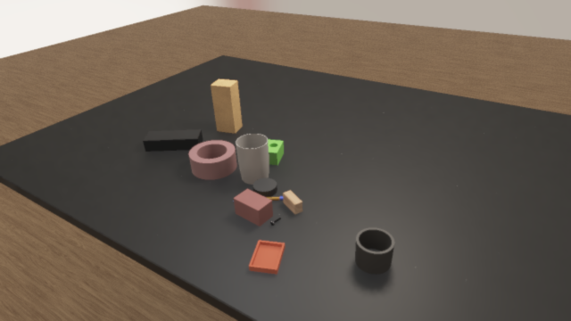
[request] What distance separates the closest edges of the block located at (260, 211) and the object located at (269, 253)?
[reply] Around 2.1 inches.
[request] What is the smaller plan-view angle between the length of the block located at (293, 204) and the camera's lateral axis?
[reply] Around 60°.
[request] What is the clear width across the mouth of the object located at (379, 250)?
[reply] Around 2.3 inches.
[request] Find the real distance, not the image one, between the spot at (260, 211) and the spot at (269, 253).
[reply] Around 3.8 inches.
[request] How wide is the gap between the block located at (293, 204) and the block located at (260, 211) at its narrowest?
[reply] Around 1.6 inches.
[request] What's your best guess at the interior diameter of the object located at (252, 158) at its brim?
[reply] Around 2.9 inches.
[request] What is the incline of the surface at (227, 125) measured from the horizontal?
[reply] Around 90°.
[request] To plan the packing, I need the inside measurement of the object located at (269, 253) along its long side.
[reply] Around 2.4 inches.
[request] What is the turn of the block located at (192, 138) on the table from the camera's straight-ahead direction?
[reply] Around 89°.
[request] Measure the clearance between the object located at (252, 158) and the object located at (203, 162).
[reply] Around 1.0 inches.
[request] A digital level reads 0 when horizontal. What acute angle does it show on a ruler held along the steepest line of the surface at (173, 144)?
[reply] Around 90°.
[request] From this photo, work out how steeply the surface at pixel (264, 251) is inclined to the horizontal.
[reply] Around 0°.
